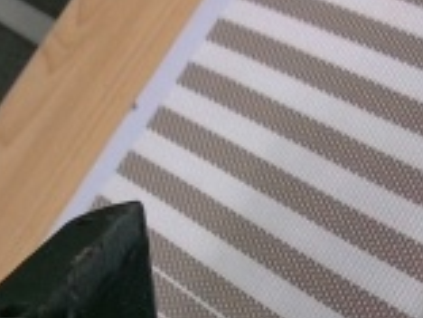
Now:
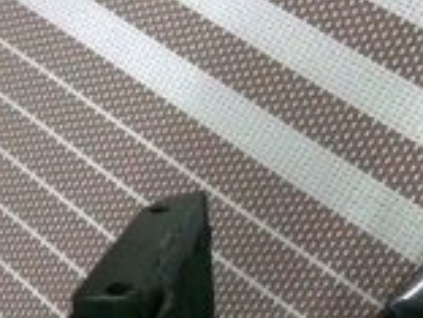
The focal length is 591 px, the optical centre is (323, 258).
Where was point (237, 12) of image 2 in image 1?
[260, 210]
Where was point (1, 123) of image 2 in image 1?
hidden
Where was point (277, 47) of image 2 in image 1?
[287, 234]
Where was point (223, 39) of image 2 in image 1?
[251, 228]
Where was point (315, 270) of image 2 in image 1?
out of view
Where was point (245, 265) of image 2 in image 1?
out of view
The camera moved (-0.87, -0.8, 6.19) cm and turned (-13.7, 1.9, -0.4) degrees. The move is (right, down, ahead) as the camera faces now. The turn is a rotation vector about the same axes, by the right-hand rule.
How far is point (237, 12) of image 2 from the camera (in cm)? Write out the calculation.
Same point in image 1: (260, 210)
Lens distortion: small
Without the rotation = (260, 210) rotated by (13.7, -1.9, 0.4) degrees = (237, 61)
Disparity in y = 61 - 12 = 49 px
Pixels from centre = 61 - 258 = -197 px
Depth = (focal length · move down - pixels from centre · move ahead) / disparity = (591 · (-0.8) - (-197) · 6.19) / 49 = (-472.8 - (-1219.43)) / 49 = 746.63 / 49 = 15.2 cm
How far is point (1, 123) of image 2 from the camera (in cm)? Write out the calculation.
Same point in image 1: hidden, so can't triangulate
Depth by eye ≈ 16.6 cm
